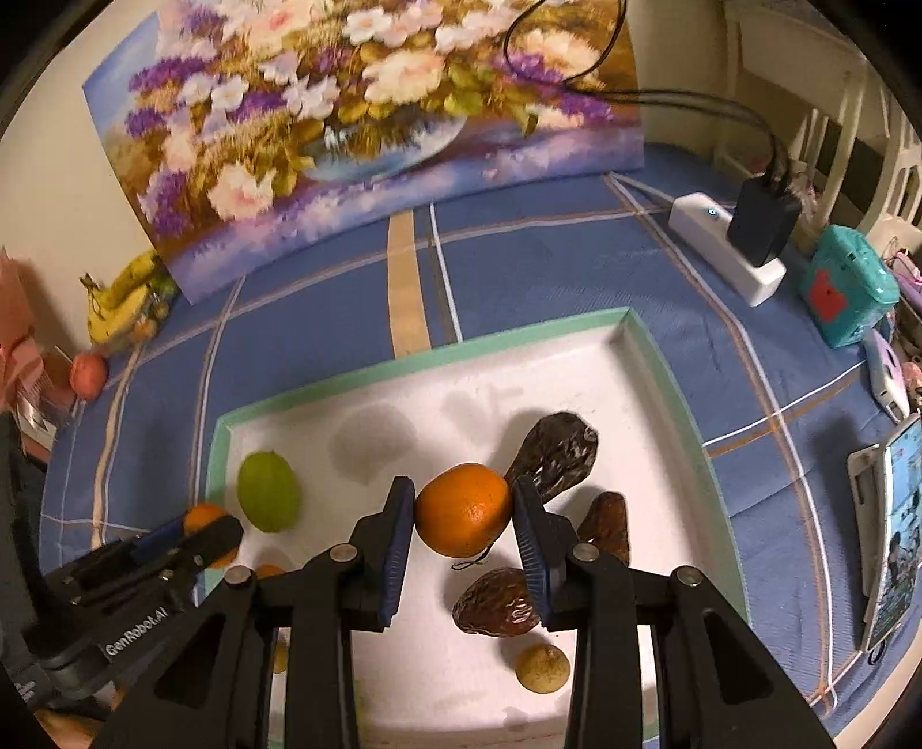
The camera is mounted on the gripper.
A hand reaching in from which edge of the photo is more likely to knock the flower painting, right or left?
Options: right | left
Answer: left
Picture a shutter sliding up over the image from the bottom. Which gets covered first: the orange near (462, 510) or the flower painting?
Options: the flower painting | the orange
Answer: the orange
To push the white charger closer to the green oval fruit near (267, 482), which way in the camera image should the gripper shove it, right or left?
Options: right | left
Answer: left
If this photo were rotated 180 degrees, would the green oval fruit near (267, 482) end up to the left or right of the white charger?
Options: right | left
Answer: right
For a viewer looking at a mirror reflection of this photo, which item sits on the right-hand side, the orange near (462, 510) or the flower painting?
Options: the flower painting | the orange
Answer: the flower painting
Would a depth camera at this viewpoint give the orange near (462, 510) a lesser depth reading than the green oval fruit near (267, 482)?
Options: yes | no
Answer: yes
